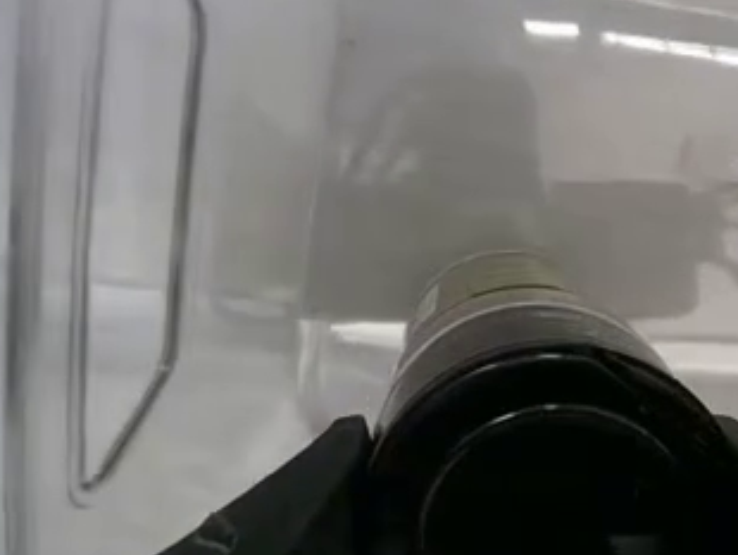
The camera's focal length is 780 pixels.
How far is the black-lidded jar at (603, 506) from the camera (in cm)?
9.2
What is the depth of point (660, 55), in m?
0.184
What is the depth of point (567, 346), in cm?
9.2
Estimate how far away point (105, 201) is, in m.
0.191
